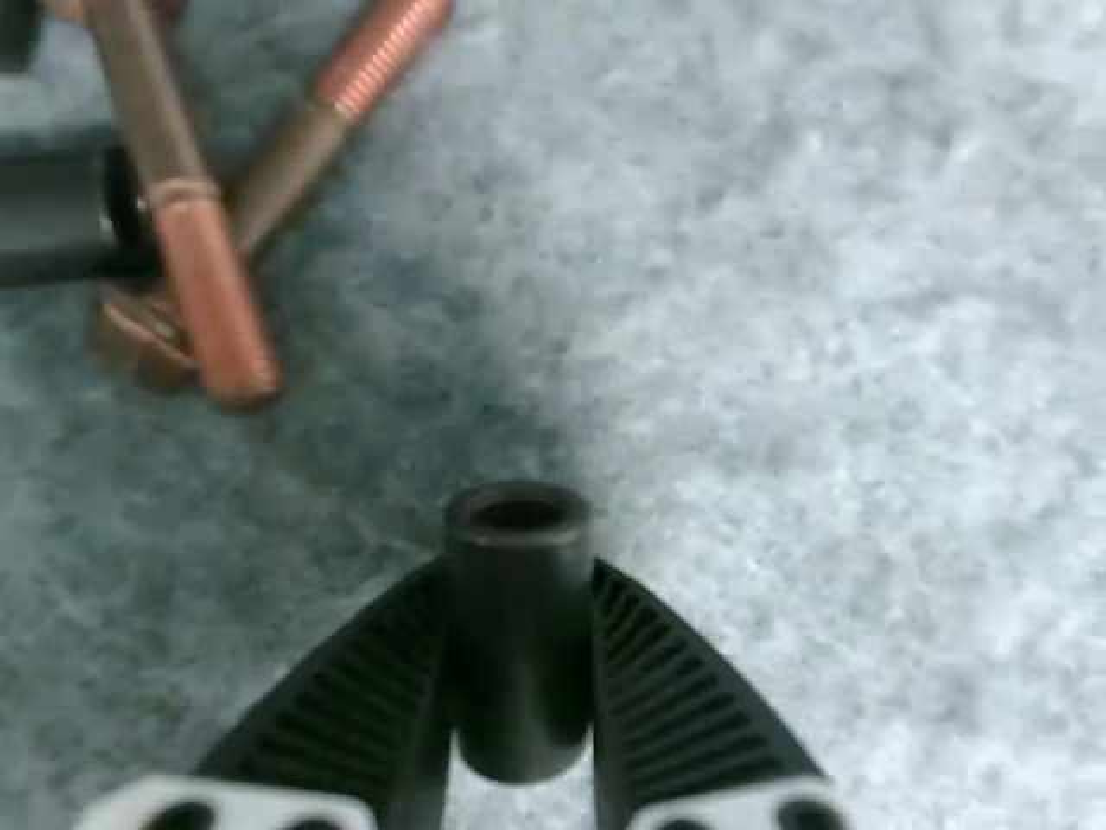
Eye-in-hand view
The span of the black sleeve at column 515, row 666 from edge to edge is 0.02 meters.
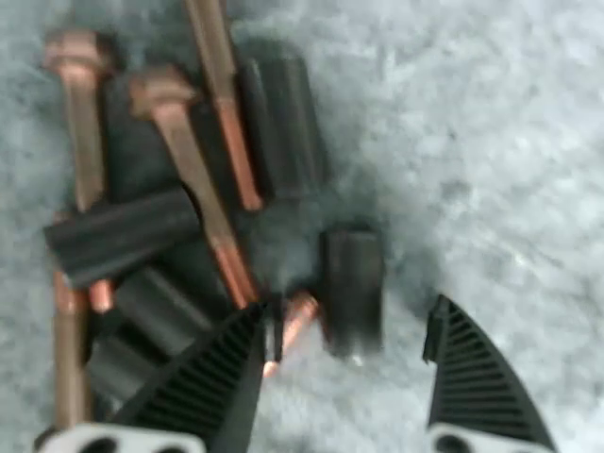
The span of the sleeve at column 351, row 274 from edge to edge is 0.02 meters.
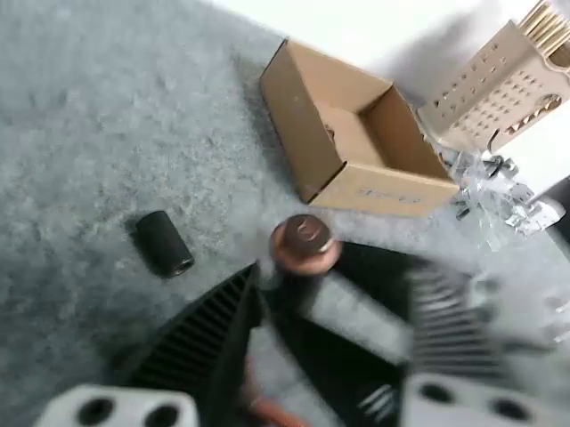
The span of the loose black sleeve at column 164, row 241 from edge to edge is 0.02 meters.
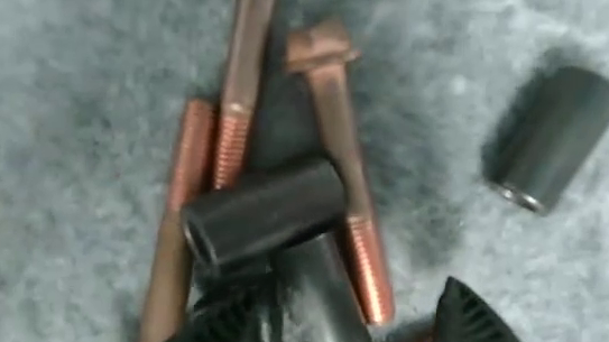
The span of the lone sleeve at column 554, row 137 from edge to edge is 0.02 meters.
